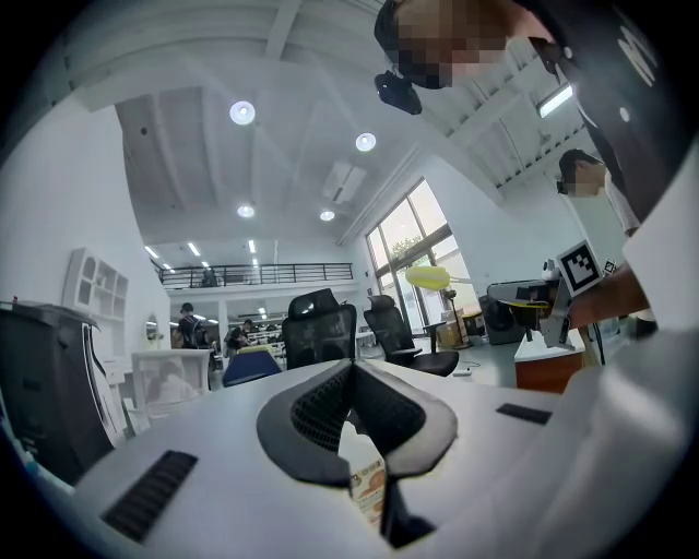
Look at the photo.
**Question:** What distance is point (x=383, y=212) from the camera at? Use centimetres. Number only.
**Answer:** 567

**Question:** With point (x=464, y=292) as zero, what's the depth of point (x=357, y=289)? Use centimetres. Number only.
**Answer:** 372

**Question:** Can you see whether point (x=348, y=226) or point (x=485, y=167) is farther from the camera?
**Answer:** point (x=348, y=226)

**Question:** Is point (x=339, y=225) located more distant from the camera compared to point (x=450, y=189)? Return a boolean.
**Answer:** true

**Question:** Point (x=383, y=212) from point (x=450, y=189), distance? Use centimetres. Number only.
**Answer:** 264

